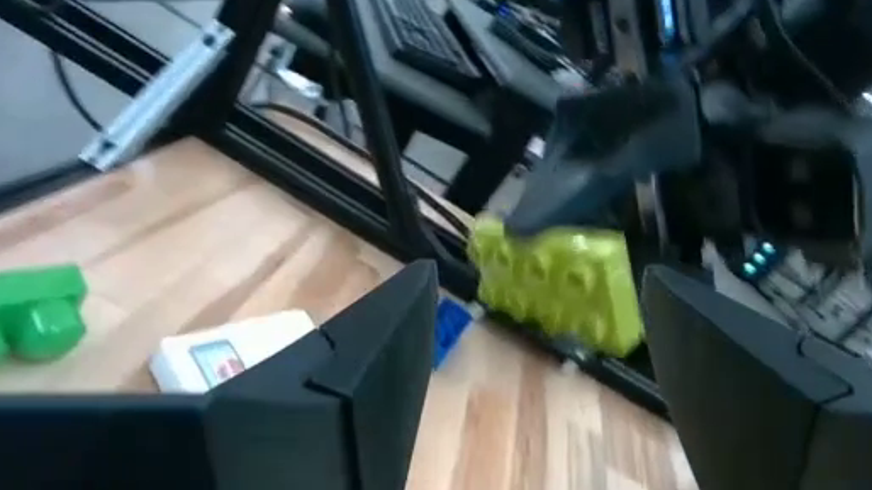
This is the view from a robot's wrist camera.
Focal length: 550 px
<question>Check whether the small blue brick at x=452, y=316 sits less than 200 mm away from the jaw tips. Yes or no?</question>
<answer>no</answer>
